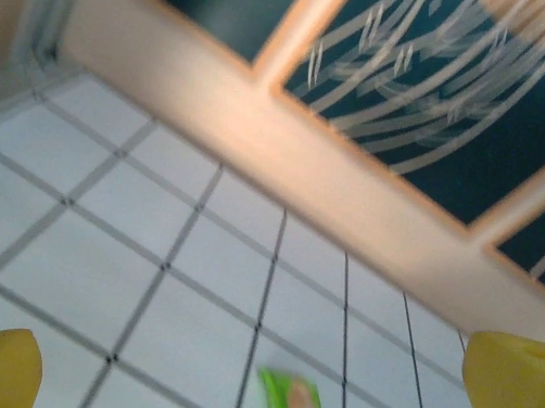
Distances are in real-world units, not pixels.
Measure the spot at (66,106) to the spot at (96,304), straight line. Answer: 23.7 centimetres
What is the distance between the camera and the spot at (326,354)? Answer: 41.8 centimetres
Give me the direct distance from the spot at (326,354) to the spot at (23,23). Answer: 49.5 centimetres
